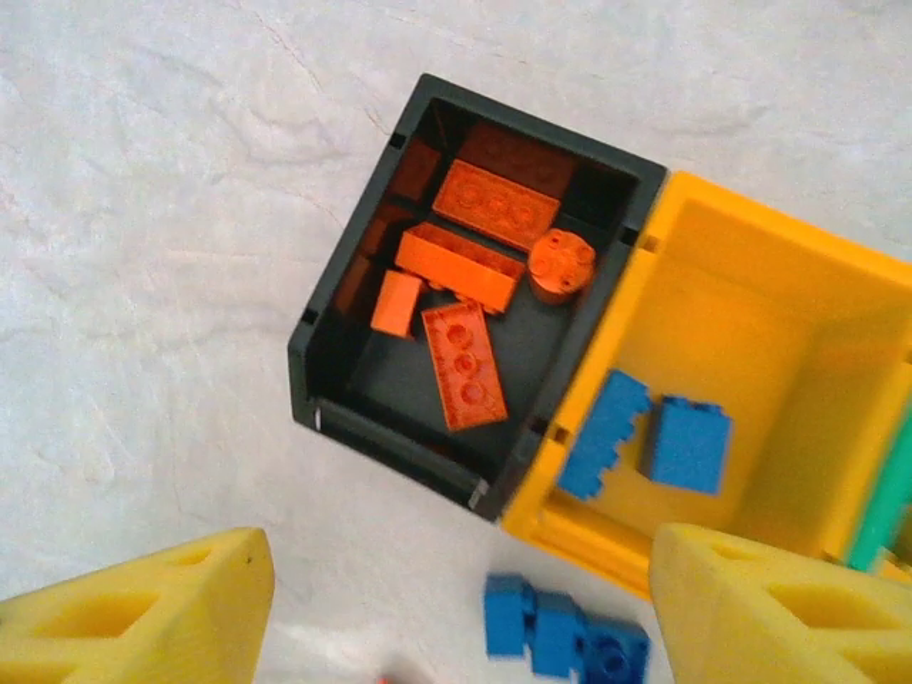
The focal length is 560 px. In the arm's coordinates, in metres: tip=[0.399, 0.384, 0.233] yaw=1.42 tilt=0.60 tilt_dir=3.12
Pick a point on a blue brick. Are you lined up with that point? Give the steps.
Blue brick: pixel (688, 433)
Where the gripper would land if lowered straight down: (493, 460)
Error right in the picture ~ 0.094 m
Error up in the picture ~ 0.013 m
Picture right, in the arm's axes = (cos(yaw), sin(yaw)) = (cos(1.42), sin(1.42)) = (0.150, 0.989)
Picture up, in the arm's axes = (-sin(yaw), cos(yaw)) = (-0.989, 0.150)
Move = error right * picture right + error up * picture up = 0.094 * (0.150, 0.989) + 0.013 * (-0.989, 0.150) = (0.001, 0.095) m
Goal = tip + move = (0.399, 0.384) + (0.001, 0.095) = (0.400, 0.479) m
Distance to move = sqrt(0.001**2 + 0.095**2) = 0.095 m
Lined up (within 0.02 m)? 0.095 >= 0.02, so no
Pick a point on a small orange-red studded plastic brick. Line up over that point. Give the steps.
Small orange-red studded plastic brick: pixel (458, 331)
Where the gripper would land if lowered straight down: (493, 460)
Error right in the picture ~ -0.018 m
Error up in the picture ~ 0.069 m
Picture right, in the arm's axes = (cos(yaw), sin(yaw)) = (cos(1.42), sin(1.42)) = (0.150, 0.989)
Picture up, in the arm's axes = (-sin(yaw), cos(yaw)) = (-0.989, 0.150)
Move = error right * picture right + error up * picture up = -0.018 * (0.150, 0.989) + 0.069 * (-0.989, 0.150) = (-0.071, -0.007) m
Goal = tip + move = (0.399, 0.384) + (-0.071, -0.007) = (0.328, 0.377) m
Distance to move = sqrt((-0.071)**2 + (-0.007)**2) = 0.071 m
Lined up already (within 0.02 m)? 0.071 >= 0.02, so no
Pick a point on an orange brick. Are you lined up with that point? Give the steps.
Orange brick: pixel (482, 277)
Where the gripper would land if lowered straight down: (493, 460)
Error right in the picture ~ -0.003 m
Error up in the picture ~ 0.095 m
Picture right, in the arm's axes = (cos(yaw), sin(yaw)) = (cos(1.42), sin(1.42)) = (0.150, 0.989)
Picture up, in the arm's axes = (-sin(yaw), cos(yaw)) = (-0.989, 0.150)
Move = error right * picture right + error up * picture up = -0.003 * (0.150, 0.989) + 0.095 * (-0.989, 0.150) = (-0.094, 0.011) m
Goal = tip + move = (0.399, 0.384) + (-0.094, 0.011) = (0.305, 0.395) m
Distance to move = sqrt((-0.094)**2 + 0.011**2) = 0.095 m
Lined up (within 0.02 m)? 0.095 >= 0.02, so no
